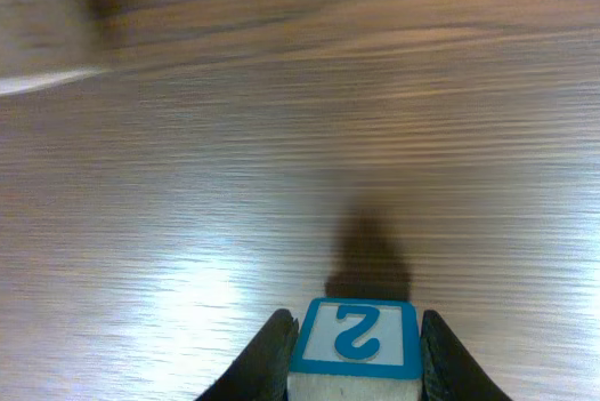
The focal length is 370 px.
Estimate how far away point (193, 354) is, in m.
0.130
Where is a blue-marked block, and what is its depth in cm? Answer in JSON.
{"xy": [355, 360], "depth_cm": 7.8}
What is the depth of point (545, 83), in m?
0.075
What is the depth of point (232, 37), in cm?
8.3
